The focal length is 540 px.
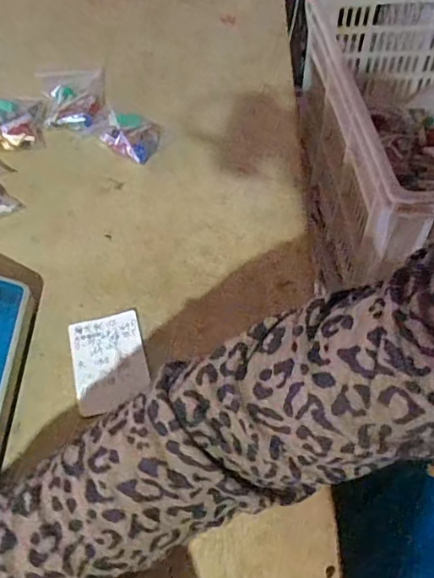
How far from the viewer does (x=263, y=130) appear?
666 mm

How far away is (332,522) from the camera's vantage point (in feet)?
1.238

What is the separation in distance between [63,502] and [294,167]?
0.456 meters

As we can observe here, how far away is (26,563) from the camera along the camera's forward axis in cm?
27.3

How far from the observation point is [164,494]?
0.913 ft

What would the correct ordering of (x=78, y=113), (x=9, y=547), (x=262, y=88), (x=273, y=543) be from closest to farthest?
1. (x=9, y=547)
2. (x=273, y=543)
3. (x=78, y=113)
4. (x=262, y=88)

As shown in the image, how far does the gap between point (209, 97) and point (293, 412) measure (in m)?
0.546

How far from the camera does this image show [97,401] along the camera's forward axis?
0.427m

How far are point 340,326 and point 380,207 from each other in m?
0.312

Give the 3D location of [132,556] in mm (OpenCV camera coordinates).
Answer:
(-45, 144, 287)

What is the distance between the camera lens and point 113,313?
1.585 feet

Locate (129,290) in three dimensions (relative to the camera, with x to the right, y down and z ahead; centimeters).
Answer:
(-8.0, 0.2, 50.0)

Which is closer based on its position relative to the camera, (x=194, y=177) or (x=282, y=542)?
(x=282, y=542)

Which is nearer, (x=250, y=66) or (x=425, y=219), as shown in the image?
(x=425, y=219)

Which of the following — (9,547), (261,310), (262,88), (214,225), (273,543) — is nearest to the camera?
(9,547)

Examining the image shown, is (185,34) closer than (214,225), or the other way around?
(214,225)

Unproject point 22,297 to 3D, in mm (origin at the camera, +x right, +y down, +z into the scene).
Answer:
(-163, 7, 456)

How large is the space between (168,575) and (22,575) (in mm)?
116

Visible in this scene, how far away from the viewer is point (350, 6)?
800mm

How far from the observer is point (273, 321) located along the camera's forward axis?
29.3 cm

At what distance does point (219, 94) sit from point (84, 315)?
1.253ft

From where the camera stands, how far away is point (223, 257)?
20.96 inches

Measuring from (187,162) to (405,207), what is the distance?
0.249m
